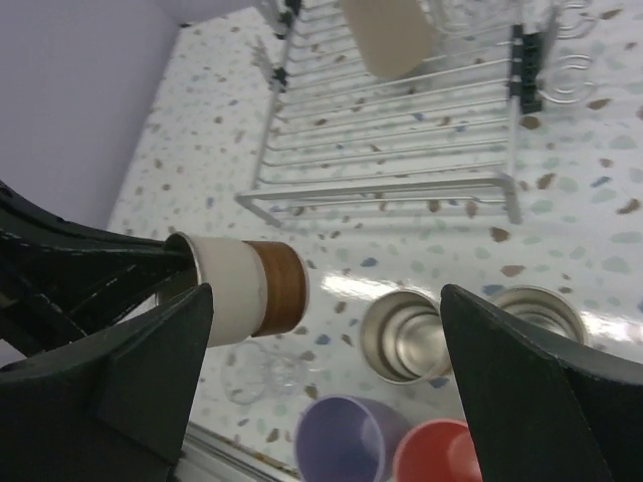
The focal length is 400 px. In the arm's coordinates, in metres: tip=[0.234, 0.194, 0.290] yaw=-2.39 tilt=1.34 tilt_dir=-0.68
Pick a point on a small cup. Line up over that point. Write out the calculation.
Small cup: at (347, 436)
Spot straight below the gripper: (477, 370)
Error right in the image ≈ -0.115 m
Error up in the image ≈ -0.056 m
Image right, in the arm's axes = (cos(yaw), sin(yaw)) = (cos(-2.39), sin(-2.39)) = (-0.731, -0.683)
Image up, in the arm's axes = (-sin(yaw), cos(yaw)) = (0.683, -0.731)
Move = error right × image right + error up × image up = -0.115 × (-0.731, -0.683) + (-0.056) × (0.683, -0.731) = (0.046, 0.119) m
New position = tip + move = (0.234, 0.194) + (0.046, 0.119) = (0.280, 0.313) m
Length of the move = √(0.046² + 0.119²) = 0.128 m
Lined up to begin with (within 0.02 m)? 0.128 ≥ 0.02, so no
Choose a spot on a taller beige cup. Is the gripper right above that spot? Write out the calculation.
Taller beige cup: at (257, 280)
Spot straight below the gripper: (477, 370)
Error right in the image ≈ -0.075 m
Error up in the image ≈ 0.034 m
Image right, in the arm's axes = (cos(yaw), sin(yaw)) = (cos(-2.39), sin(-2.39)) = (-0.731, -0.683)
Image up, in the arm's axes = (-sin(yaw), cos(yaw)) = (0.683, -0.731)
Move = error right × image right + error up × image up = -0.075 × (-0.731, -0.683) + 0.034 × (0.683, -0.731) = (0.078, 0.026) m
New position = tip + move = (0.234, 0.194) + (0.078, 0.026) = (0.312, 0.220) m
Length of the move = √(0.078² + 0.026²) = 0.082 m
Lined up (within 0.02 m)? 0.082 ≥ 0.02, so no
